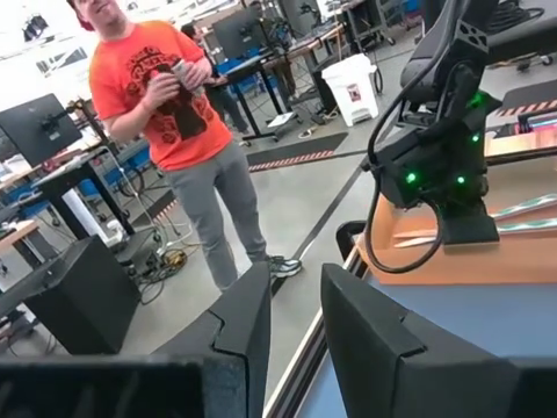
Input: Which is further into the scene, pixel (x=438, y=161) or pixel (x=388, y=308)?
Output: It's pixel (x=438, y=161).
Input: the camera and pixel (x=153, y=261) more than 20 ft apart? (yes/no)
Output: no
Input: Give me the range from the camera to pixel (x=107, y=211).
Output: I'd say 12.1 ft.
